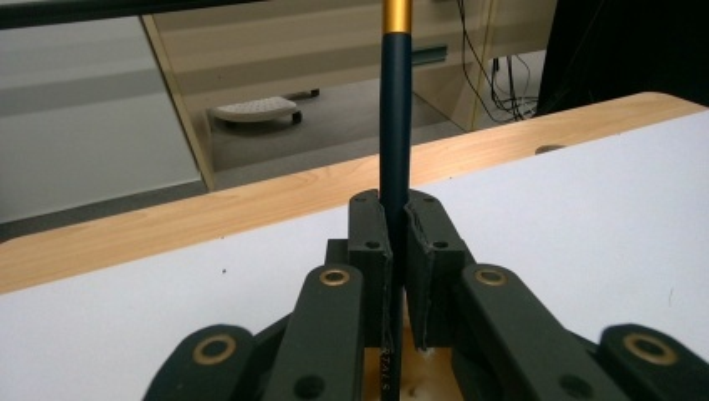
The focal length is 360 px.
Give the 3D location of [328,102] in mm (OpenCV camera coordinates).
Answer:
(-141, -518, 1931)

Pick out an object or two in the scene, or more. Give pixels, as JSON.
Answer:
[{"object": "brush handle", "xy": [395, 126]}]

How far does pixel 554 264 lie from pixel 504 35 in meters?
1.47

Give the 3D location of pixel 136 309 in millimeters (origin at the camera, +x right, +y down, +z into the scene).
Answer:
(-140, 70, 230)

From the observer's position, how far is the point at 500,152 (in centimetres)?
39.2

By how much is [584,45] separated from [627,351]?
1433 mm

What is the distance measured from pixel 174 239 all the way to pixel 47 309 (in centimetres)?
9.5

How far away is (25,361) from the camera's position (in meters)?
0.21

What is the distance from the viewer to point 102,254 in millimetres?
298

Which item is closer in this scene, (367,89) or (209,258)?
(209,258)

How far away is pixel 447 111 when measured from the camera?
1.75m

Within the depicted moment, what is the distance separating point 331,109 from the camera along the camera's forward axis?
1.87m

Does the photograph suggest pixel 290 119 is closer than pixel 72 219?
No

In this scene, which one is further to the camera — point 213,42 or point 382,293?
point 213,42

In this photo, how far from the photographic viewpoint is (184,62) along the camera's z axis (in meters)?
1.10

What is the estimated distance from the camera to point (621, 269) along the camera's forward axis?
0.768ft

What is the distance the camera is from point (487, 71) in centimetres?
152.7

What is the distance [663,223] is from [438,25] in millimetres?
1236
